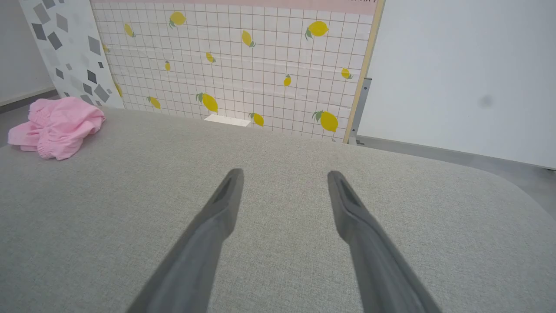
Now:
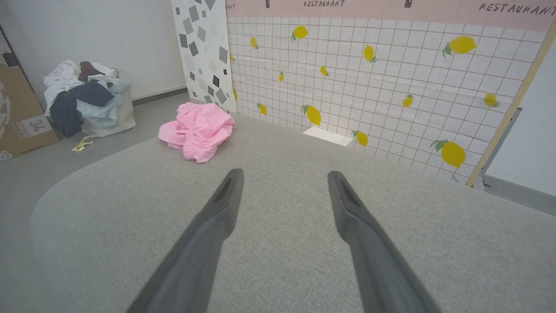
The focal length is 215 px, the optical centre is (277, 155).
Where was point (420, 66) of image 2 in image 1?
[290, 49]
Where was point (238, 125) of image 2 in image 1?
[110, 117]
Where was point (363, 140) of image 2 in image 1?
[260, 120]
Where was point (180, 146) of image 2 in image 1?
[36, 146]
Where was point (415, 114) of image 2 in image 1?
[295, 92]
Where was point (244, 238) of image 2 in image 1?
[110, 218]
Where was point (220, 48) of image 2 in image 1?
[89, 37]
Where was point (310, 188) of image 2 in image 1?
[184, 162]
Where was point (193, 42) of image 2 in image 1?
[52, 33]
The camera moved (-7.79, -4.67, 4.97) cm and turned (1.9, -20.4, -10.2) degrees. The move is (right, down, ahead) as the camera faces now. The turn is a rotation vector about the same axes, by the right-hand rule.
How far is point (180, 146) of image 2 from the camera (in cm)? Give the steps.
Match in image 1: (36, 146)
Lens distortion: too large to triangulate
Depth ≈ 47.2 cm
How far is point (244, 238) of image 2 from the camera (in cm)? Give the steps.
Match in image 1: (110, 218)
Lens distortion: small
Without the rotation = (110, 218) rotated by (-1.9, 20.4, 10.2) degrees = (201, 194)
Parallax in y = 194 − 238 = -44 px
Pixels from centre = 194 − 155 = 39 px
Depth = (focal length × move down − pixels from centre × move ahead) ÷ parallax = (215 × (-4.67) − 39 × 4.97) ÷ (-44) = (-1004.05 − 193.83) ÷ (-44) = -1197.88 ÷ (-44) = 27.2 cm
